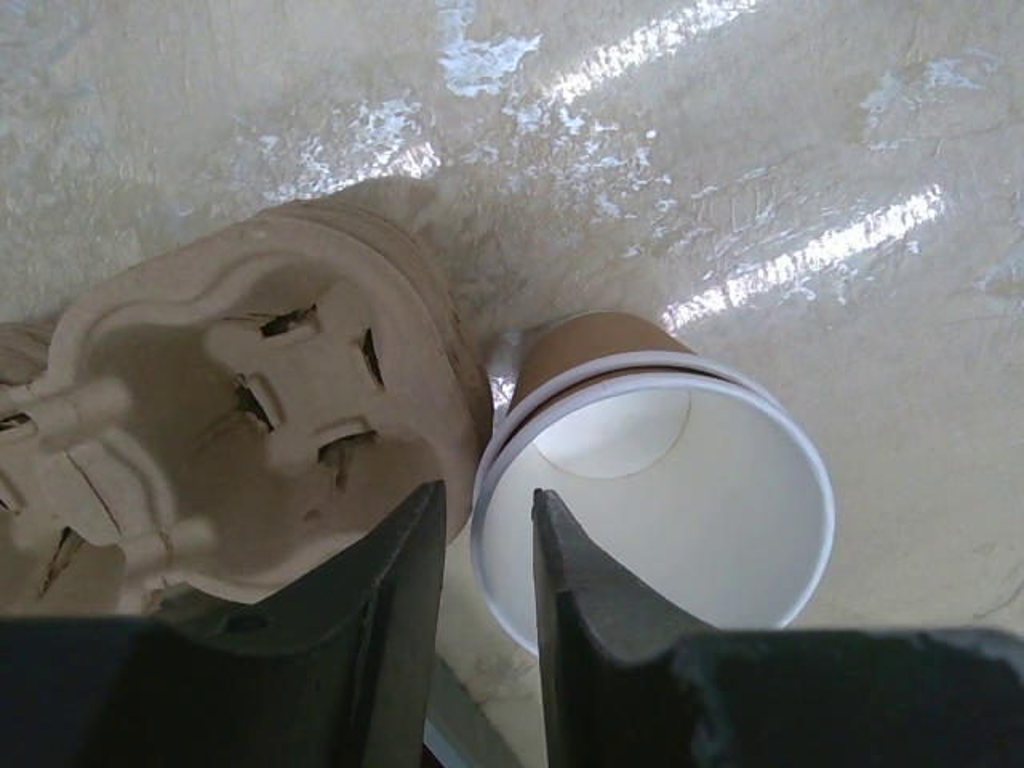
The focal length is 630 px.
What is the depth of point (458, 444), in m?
0.167
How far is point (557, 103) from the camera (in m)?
0.210
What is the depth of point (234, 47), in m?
0.204
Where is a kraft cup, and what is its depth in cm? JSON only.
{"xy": [677, 463], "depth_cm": 22.7}
